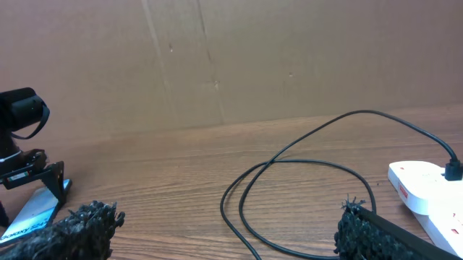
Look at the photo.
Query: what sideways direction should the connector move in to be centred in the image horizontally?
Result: Left
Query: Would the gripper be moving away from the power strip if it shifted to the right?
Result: No
